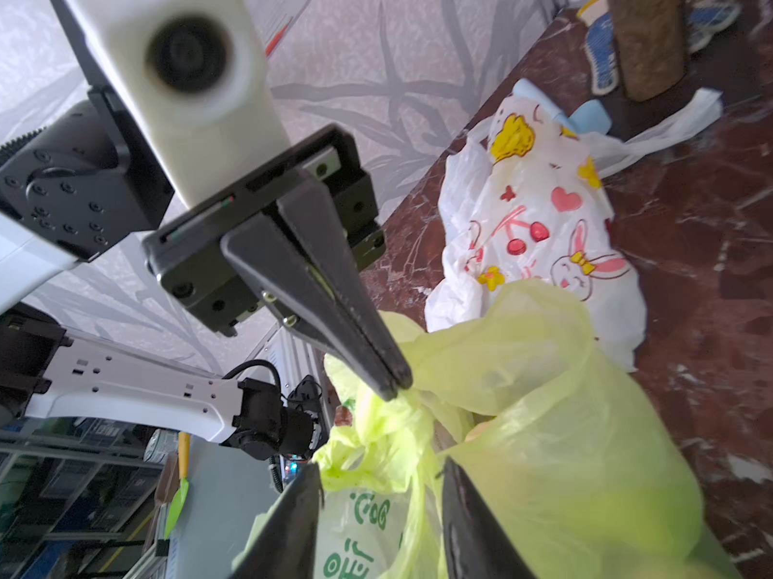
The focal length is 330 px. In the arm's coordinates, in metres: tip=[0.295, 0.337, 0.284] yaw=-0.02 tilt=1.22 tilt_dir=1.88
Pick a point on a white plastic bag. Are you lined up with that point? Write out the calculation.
White plastic bag: at (525, 208)
Going straight down, the gripper lands at: (606, 523)
Gap right in the image ≈ 0.032 m, after correcting for the viewing angle (in raw pixels, the point is left of the landing spot)
Gap up in the image ≈ 0.259 m
Image right, in the arm's axes = (cos(yaw), sin(yaw)) = (cos(-0.02), sin(-0.02)) = (1.000, -0.020)
Image up, in the arm's axes = (-sin(yaw), cos(yaw)) = (0.020, 1.000)
Move = gap right × image right + gap up × image up = 0.032 × (1.000, -0.020) + 0.259 × (0.020, 1.000) = (0.037, 0.258) m
New position = tip + move = (0.295, 0.337) + (0.037, 0.258) = (0.332, 0.595) m
Length of the move = √(0.037² + 0.258²) = 0.261 m
Lined up (within 0.02 m)? 0.261 ≥ 0.02, so no
